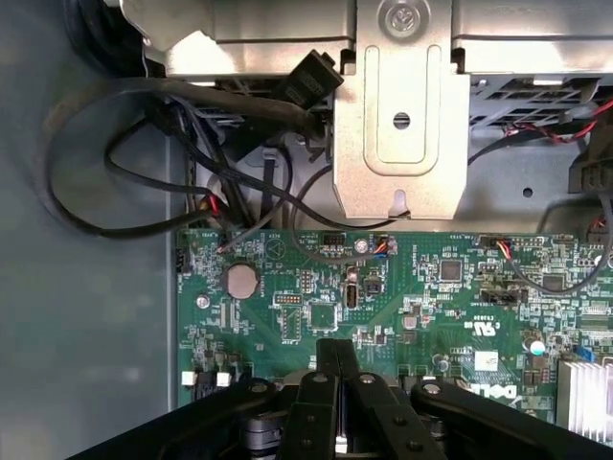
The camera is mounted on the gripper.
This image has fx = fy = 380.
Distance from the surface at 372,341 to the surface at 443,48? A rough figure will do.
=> 16 centimeters
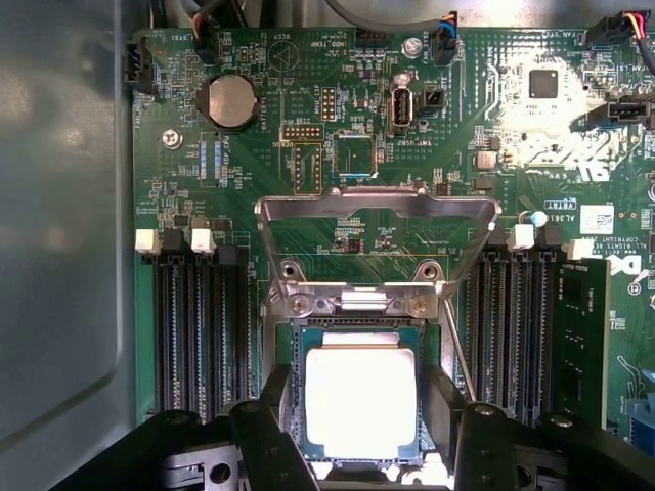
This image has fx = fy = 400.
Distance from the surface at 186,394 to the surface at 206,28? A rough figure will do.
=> 14 centimeters
